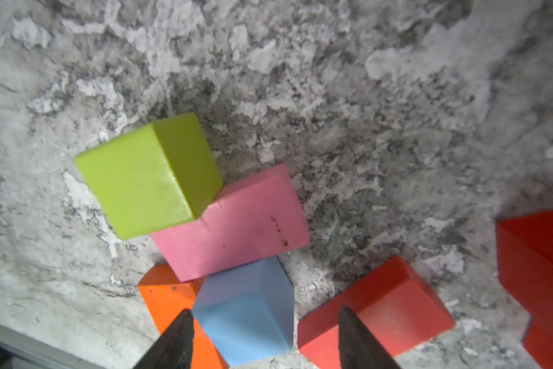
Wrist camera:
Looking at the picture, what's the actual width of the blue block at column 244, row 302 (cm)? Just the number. 4.0
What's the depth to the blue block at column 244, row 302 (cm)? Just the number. 8.6
